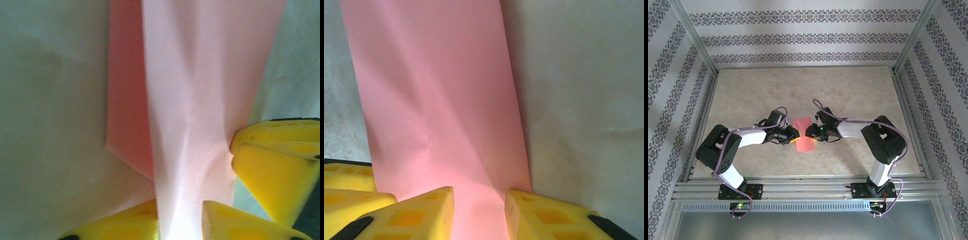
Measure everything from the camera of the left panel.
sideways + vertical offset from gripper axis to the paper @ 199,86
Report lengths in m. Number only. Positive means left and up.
(-0.006, 0.041)
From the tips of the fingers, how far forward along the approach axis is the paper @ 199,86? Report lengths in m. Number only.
0.033
